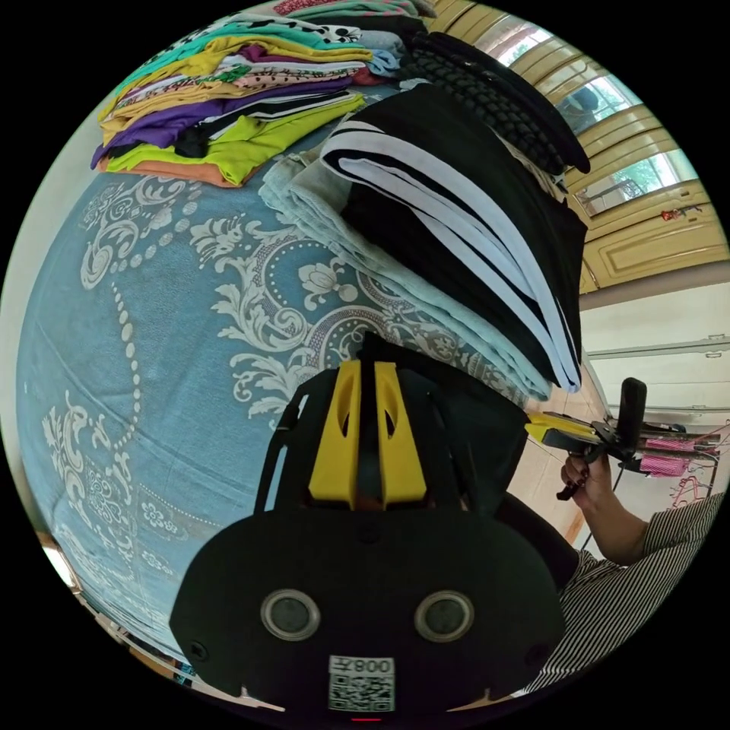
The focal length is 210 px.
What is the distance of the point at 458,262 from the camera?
0.169 meters

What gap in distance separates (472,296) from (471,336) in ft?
0.270

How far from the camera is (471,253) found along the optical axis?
156mm

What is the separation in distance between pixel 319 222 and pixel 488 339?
23.9cm

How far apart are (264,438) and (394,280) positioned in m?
0.227

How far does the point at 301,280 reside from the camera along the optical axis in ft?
0.714

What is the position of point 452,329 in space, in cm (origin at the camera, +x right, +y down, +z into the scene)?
(11.0, -5.3, 26.1)

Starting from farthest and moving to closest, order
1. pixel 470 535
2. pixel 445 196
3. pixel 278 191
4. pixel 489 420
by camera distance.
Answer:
pixel 489 420 > pixel 278 191 > pixel 445 196 > pixel 470 535

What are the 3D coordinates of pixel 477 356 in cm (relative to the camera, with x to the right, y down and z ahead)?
(15.5, -2.0, 27.5)

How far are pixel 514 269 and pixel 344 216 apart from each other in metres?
0.162

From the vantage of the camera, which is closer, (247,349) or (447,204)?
(447,204)

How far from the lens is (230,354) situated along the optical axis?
7.79 inches

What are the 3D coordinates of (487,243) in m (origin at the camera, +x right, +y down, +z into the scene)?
(0.098, -0.103, 0.140)

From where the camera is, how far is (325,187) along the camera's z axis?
0.156 m

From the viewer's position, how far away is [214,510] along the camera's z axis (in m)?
0.186

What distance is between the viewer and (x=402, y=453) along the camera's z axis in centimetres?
7.3

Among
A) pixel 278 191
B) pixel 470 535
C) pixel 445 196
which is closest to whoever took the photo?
pixel 470 535

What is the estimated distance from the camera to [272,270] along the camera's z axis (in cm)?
20.8

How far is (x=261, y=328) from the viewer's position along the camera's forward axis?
8.16 inches

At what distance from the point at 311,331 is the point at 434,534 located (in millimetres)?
210

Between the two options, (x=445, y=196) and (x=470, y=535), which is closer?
(x=470, y=535)

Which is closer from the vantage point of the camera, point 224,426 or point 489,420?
point 224,426

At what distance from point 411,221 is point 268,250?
6.27 inches
